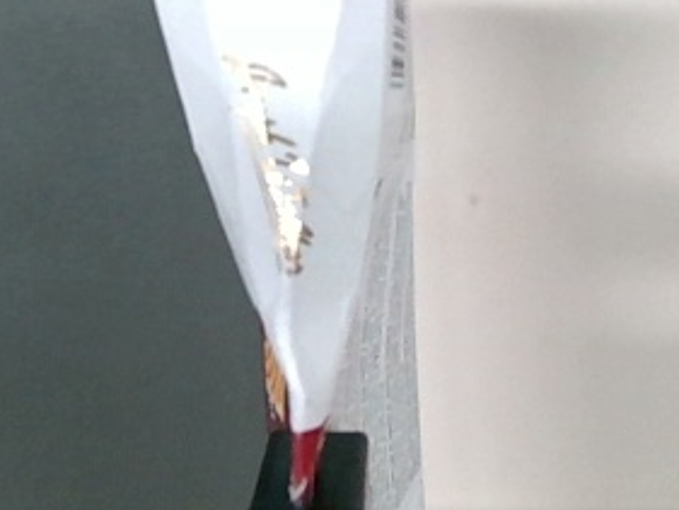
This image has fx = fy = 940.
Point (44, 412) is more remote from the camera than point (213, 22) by 27.1 cm.
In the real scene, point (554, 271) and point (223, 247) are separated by 13.0 cm, point to point.
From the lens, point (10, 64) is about 36.9 cm away.
